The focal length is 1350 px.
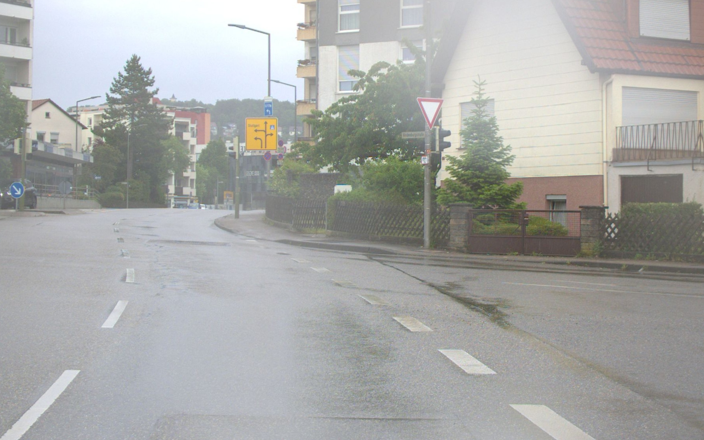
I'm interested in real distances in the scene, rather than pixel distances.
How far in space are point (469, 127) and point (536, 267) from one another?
12635 millimetres

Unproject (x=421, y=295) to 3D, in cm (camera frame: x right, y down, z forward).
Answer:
(95, 103, 1856)

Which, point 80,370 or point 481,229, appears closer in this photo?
point 80,370

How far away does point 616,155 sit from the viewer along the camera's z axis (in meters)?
32.7

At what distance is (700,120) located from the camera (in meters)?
33.7

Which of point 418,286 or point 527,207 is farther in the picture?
point 527,207

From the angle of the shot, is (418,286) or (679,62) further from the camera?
(679,62)

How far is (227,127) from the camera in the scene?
204 ft

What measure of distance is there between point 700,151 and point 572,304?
677 inches

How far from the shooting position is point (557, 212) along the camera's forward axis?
34.6m

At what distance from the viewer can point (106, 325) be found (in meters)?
14.0

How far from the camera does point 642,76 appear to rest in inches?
1291

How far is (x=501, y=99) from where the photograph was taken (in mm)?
32388

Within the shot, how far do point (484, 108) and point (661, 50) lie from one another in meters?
5.85

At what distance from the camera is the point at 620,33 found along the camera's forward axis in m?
33.3

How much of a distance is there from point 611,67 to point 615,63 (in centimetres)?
41

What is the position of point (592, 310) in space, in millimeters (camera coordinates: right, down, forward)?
(2988, 1109, 16832)

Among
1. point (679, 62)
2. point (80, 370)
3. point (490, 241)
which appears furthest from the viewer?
point (679, 62)

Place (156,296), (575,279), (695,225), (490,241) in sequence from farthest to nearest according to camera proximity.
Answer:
(490,241), (695,225), (575,279), (156,296)

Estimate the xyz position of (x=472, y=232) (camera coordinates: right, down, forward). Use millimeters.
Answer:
(2776, 286, 31127)

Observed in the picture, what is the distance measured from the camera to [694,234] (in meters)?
29.3

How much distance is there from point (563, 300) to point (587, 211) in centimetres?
1145

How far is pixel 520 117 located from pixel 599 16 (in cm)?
385
